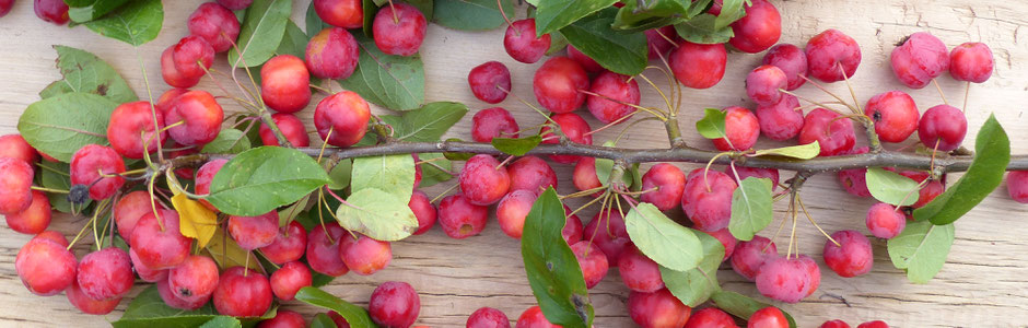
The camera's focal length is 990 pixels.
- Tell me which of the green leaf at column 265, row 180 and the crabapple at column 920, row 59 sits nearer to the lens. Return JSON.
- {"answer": "green leaf"}
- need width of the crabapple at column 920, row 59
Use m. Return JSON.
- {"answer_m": 0.024}
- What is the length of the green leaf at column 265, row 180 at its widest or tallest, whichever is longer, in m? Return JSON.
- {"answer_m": 0.049}
